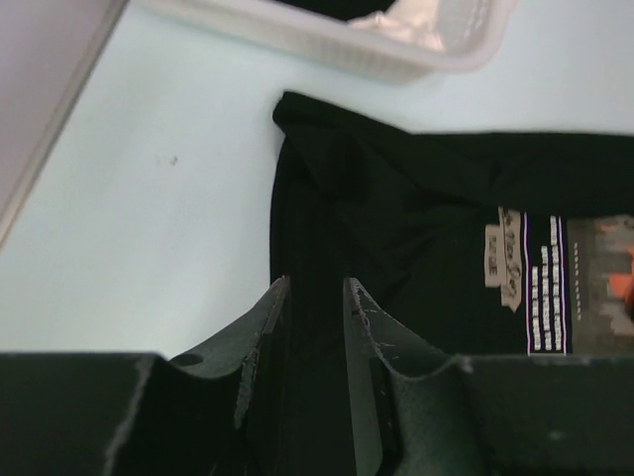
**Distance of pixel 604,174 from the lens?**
373 millimeters

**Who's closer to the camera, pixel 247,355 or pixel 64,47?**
pixel 247,355

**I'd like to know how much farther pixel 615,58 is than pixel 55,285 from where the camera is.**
59 millimeters

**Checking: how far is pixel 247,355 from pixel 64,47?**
418 millimeters

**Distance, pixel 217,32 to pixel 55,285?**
271 millimeters

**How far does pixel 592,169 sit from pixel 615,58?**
126 millimeters

